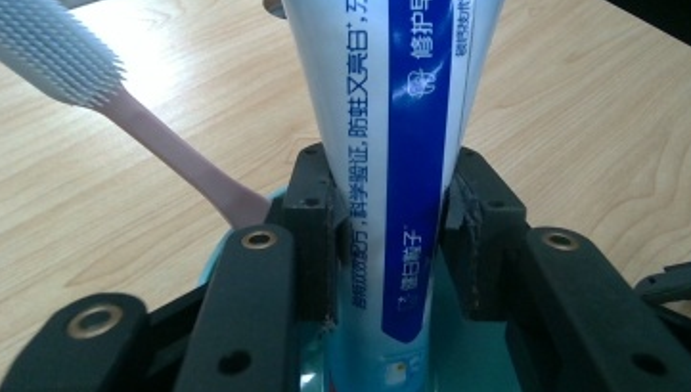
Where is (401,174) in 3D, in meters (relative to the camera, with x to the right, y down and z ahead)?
(0.011, -0.004, 0.084)

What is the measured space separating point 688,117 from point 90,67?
378mm

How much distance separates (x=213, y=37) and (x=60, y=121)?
116 millimetres

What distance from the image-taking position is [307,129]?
0.867ft

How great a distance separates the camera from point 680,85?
1.041 feet

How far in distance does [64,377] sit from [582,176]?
28.0 centimetres

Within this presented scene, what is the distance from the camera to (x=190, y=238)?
218 mm

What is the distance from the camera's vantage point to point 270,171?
24.4 centimetres

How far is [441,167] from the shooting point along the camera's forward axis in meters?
0.09

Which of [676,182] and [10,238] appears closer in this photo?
[10,238]

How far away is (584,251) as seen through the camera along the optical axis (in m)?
0.07

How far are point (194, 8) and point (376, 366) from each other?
1.041ft

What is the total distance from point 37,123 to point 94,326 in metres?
0.25

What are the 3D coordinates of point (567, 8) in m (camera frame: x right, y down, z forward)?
(0.203, -0.171, 0.365)

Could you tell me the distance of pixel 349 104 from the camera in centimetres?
8.0

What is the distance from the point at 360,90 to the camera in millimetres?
79

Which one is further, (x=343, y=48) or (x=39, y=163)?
(x=39, y=163)

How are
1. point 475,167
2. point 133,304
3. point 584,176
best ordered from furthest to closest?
point 584,176, point 475,167, point 133,304

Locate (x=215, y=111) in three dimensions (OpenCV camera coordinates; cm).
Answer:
(-8.3, -5.4, 26.6)

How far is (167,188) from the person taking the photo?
0.23m

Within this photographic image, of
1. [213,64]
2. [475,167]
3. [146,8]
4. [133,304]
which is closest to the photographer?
[133,304]

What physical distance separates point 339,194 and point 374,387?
5.0 cm
